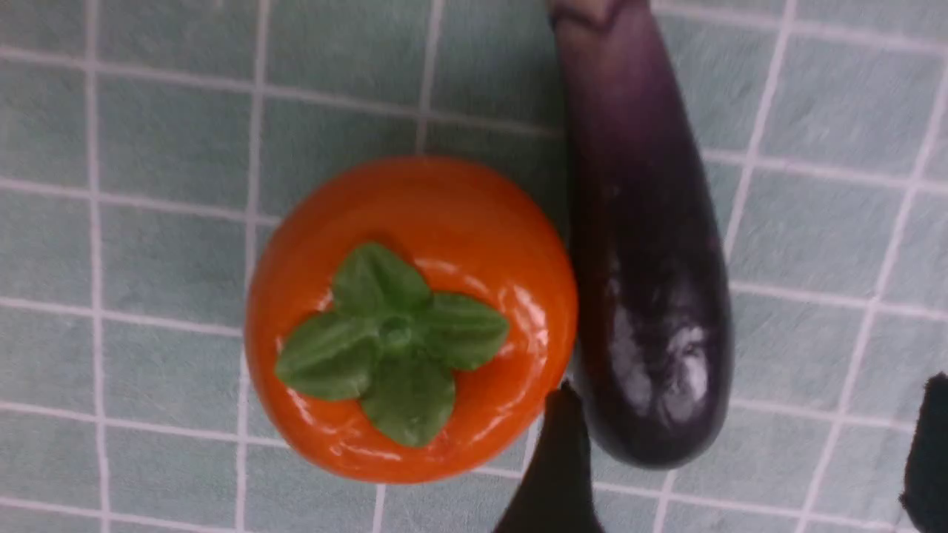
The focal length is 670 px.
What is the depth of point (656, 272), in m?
0.159
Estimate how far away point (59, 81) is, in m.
0.192
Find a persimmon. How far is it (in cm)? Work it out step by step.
Pixel: (426, 215)
Opposite edges: (247, 311), (575, 329)
Size in the image = √((575 - 247)² + (329 - 311)²) = 328 px
Actual size ≈ 7.6 cm
Depth = focal length · actual size / size in the image = 670 · 7.6 / 328 = 15.5 cm
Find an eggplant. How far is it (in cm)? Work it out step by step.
Pixel: (656, 330)
Opposite edges: (571, 237), (716, 226)
Size in the image = √((716 - 571)² + (237 - 226)²) = 145 px
Actual size ≈ 3.5 cm
Depth = focal length · actual size / size in the image = 670 · 3.5 / 145 = 16.2 cm
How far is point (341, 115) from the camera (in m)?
0.192
